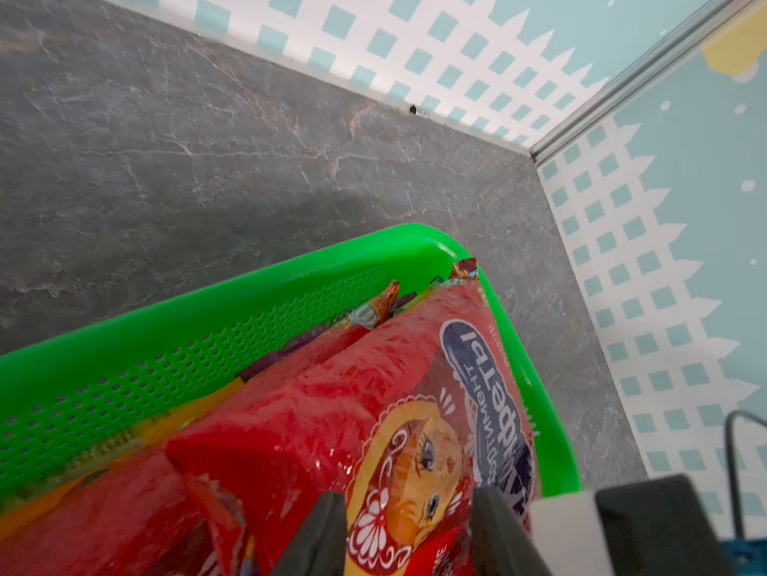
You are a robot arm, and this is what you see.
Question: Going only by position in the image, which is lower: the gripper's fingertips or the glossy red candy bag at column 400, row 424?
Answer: The gripper's fingertips.

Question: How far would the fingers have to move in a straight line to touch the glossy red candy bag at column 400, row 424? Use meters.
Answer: Roughly 0.049 m.

